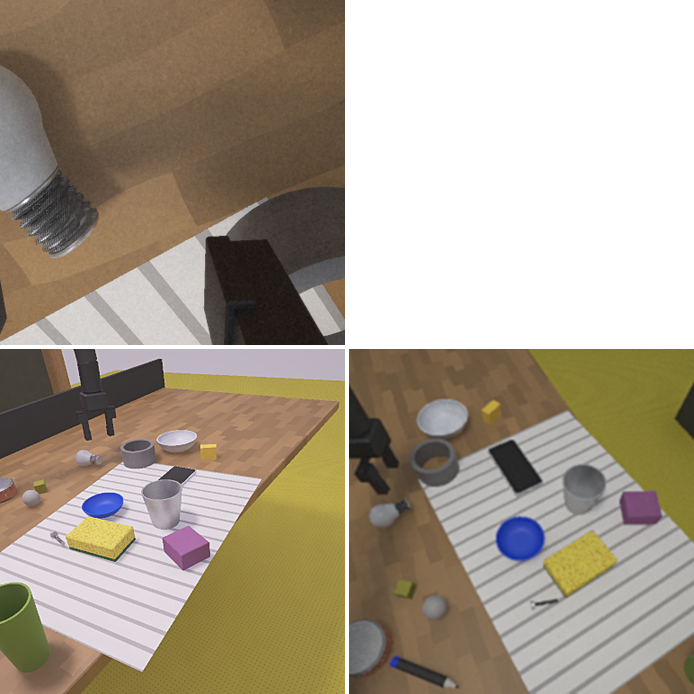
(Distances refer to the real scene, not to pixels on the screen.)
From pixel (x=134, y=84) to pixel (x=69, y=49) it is 0.028 meters.
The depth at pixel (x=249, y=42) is 0.153 meters.
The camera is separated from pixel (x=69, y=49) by 0.154 meters.
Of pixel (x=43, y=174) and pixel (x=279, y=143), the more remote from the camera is pixel (x=279, y=143).
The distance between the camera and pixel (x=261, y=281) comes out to 0.085 meters.
